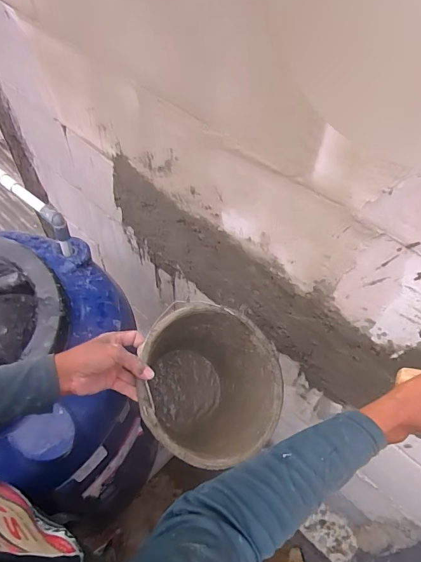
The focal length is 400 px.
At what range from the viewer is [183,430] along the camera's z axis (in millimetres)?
722

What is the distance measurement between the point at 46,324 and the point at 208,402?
0.331m

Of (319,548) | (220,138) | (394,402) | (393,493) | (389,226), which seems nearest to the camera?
(394,402)

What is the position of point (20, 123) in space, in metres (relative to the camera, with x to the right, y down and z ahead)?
(-0.499, -0.405, 1.106)

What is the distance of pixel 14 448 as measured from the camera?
2.047 feet

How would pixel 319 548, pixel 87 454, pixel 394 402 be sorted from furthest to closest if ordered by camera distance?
pixel 319 548
pixel 87 454
pixel 394 402

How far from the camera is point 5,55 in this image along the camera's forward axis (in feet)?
3.074

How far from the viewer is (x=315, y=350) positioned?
2.380 ft

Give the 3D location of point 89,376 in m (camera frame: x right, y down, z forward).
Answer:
(-0.162, 0.130, 0.522)

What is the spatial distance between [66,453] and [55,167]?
0.780 meters

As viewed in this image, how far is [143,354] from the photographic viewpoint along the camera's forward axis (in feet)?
1.939

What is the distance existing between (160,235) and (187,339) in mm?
280

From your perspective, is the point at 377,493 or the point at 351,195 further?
the point at 377,493

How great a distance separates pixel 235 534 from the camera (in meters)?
0.349

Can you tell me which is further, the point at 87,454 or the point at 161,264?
the point at 161,264

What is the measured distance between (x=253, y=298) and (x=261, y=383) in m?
0.171

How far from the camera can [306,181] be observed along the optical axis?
0.536 metres

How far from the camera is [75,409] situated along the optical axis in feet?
2.279

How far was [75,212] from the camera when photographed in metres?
1.193

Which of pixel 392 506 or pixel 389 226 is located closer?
pixel 389 226

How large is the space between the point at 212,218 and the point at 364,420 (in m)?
0.437

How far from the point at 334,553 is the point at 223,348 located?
84.4 centimetres

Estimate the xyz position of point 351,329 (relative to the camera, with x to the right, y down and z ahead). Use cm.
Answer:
(22.5, 8.0, 62.6)
